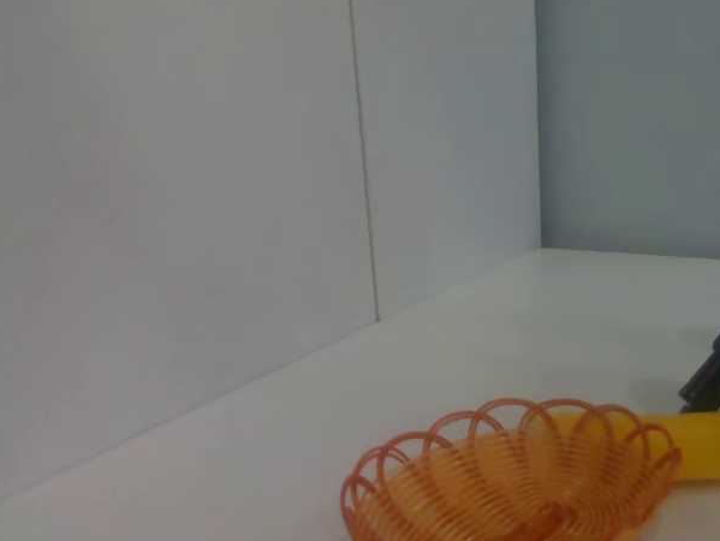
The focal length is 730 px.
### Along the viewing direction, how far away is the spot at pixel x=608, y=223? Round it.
Approximately 95 centimeters.

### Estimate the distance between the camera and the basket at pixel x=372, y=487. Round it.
Approximately 37 centimeters.

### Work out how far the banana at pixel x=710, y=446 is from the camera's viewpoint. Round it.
Approximately 42 centimeters.

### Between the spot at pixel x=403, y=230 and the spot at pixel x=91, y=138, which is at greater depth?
The spot at pixel x=403, y=230.

